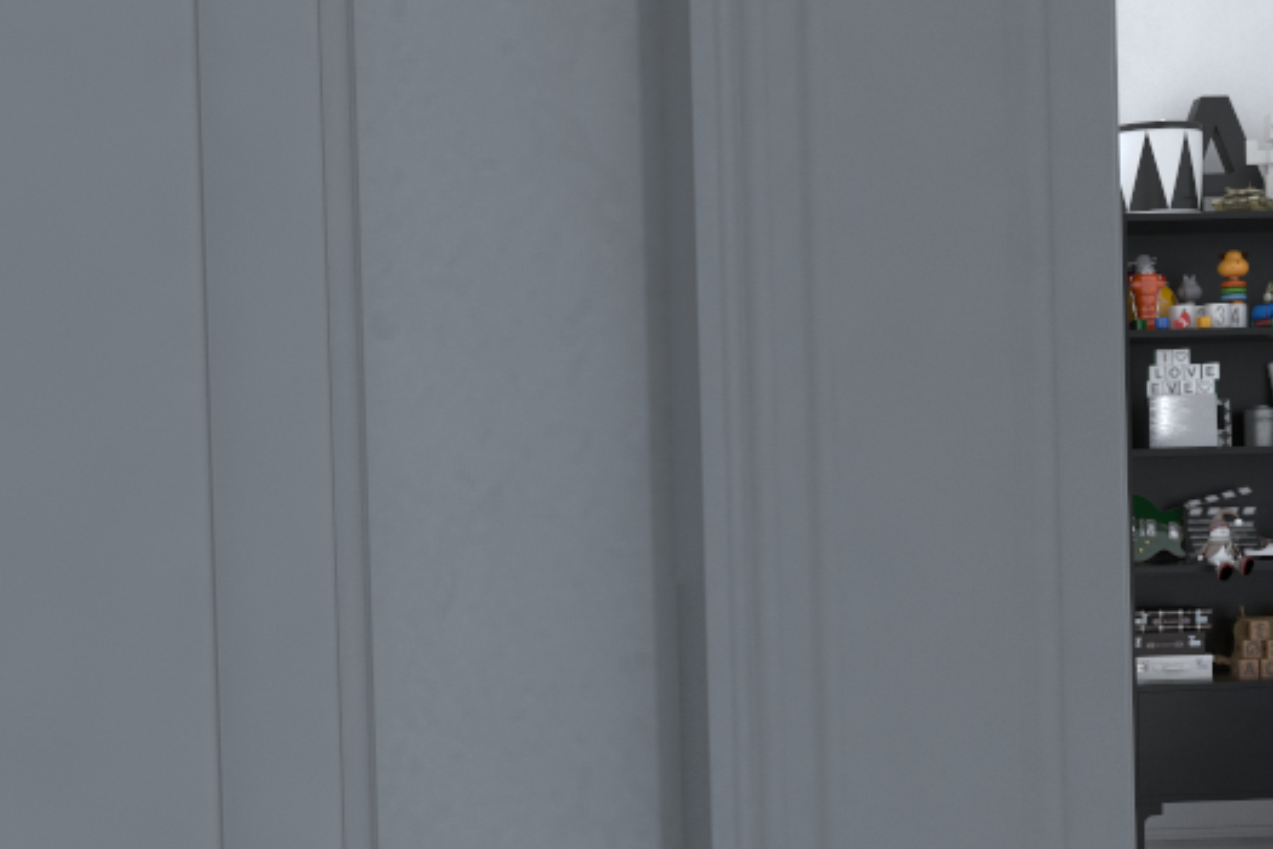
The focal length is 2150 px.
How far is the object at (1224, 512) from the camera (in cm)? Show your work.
Edges: (1184, 543), (1263, 543)
Physical span ≈ 21.3 cm
Span in the image = 1263 − 1184 = 79 px
Depth = focal length × physical span ÷ span in the image = 2150 × 21.3 ÷ 79 = 579.7 cm
